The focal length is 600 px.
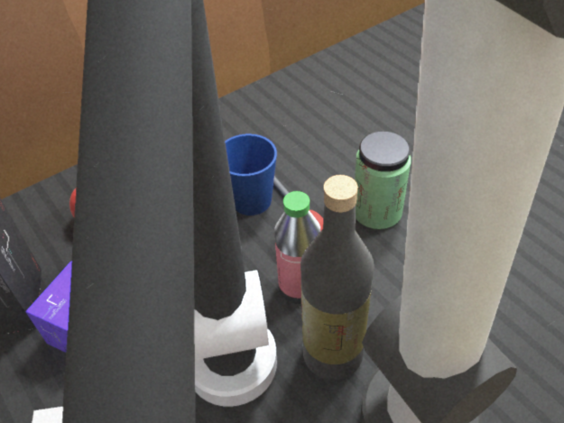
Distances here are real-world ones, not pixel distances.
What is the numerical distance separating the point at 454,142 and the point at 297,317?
516 mm

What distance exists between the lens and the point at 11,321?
0.78 meters

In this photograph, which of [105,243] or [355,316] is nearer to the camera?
[105,243]

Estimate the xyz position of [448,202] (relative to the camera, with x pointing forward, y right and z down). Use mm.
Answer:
(354, 99, -5)

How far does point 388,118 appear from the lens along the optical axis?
3.474 feet

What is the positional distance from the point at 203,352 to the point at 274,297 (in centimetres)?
19.9

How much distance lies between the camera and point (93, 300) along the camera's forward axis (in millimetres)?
300

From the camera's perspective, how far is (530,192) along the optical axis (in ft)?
1.15

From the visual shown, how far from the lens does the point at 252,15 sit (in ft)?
3.73

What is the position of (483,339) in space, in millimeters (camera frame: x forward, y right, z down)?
(495, 167, 107)

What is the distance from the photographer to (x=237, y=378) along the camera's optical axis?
2.317 ft

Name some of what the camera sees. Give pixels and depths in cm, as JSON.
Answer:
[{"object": "cup", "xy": [248, 161], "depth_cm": 92.5}, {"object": "bottle", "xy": [336, 287], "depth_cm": 59.4}, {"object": "jar", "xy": [381, 179], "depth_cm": 80.8}]

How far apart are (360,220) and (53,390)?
467 millimetres

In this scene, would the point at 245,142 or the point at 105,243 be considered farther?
the point at 245,142

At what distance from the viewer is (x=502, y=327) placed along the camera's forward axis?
773 millimetres

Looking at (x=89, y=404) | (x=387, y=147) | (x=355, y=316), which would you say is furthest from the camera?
(x=387, y=147)

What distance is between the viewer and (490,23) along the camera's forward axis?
10.10 inches

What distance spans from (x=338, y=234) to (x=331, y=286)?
2.40 inches
